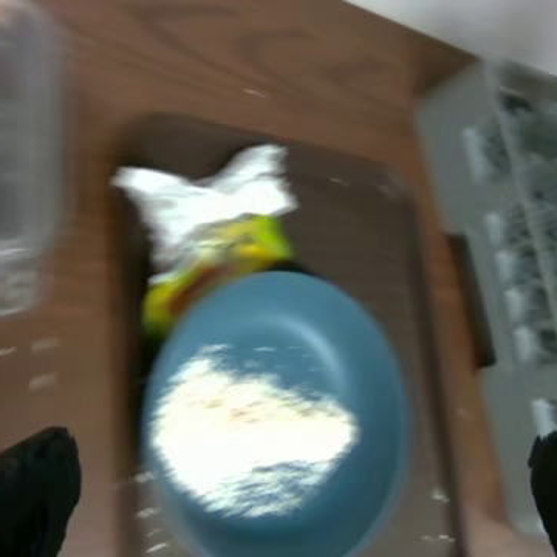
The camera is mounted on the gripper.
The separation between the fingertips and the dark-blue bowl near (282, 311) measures thirty centimetres.
